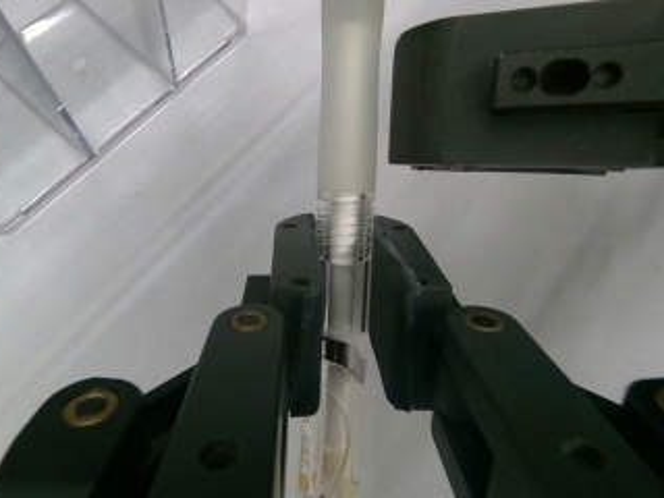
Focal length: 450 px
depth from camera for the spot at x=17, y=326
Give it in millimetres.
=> 141 millimetres
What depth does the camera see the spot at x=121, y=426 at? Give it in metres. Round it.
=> 0.06 metres
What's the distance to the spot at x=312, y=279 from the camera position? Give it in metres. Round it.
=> 0.08 metres
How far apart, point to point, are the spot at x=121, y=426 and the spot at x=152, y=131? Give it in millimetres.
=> 134 millimetres
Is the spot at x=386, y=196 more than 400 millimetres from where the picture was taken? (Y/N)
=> N
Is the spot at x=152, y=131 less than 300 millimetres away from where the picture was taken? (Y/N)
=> Y
